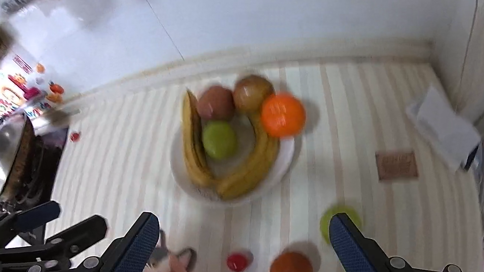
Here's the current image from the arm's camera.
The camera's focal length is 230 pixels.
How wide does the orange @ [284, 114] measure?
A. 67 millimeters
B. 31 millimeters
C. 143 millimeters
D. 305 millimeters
A
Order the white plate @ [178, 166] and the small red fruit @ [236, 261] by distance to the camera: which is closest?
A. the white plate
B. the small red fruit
B
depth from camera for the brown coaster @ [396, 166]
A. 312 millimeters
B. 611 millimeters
A
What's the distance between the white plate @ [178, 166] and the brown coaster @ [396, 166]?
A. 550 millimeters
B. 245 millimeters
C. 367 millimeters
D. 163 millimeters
C
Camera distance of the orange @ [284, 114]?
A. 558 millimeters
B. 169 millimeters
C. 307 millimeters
C
